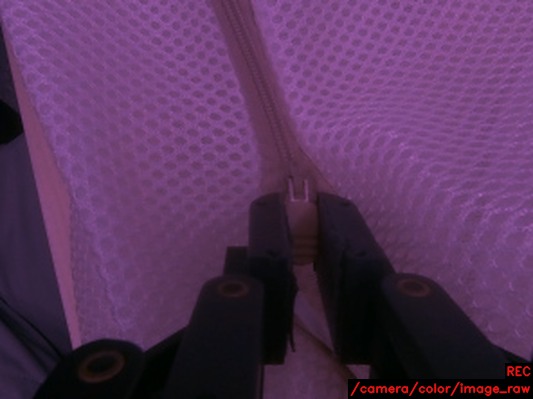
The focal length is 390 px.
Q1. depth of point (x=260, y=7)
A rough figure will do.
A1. It's roughly 11 cm from the lens.

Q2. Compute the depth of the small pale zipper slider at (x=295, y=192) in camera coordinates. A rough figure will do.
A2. It's roughly 10 cm from the lens.

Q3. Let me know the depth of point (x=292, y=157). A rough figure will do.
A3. It's about 10 cm away.

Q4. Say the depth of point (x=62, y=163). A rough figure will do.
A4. Looks like 9 cm.

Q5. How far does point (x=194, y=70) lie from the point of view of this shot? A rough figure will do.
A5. It's roughly 10 cm from the lens.

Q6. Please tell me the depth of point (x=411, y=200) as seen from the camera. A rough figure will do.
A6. About 10 cm.

